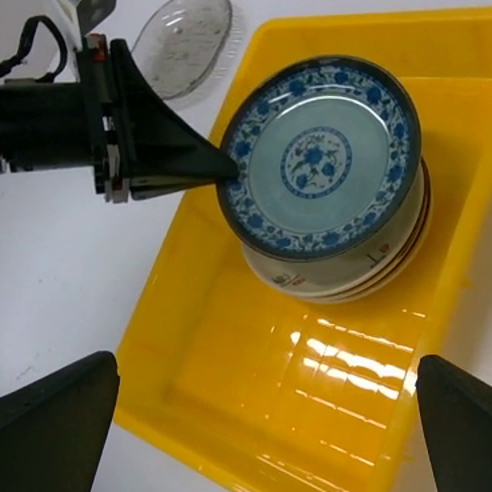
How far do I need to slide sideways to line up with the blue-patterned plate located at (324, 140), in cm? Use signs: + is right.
3.3
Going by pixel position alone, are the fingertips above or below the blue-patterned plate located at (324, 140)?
below
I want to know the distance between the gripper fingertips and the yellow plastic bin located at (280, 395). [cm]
26.7
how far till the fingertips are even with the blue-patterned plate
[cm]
24.9
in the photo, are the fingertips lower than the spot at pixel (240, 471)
no
